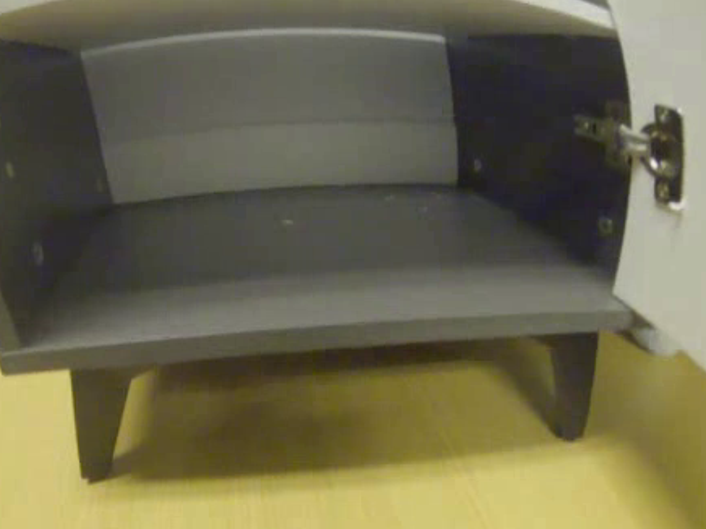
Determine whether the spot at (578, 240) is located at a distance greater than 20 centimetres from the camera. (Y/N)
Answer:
Y
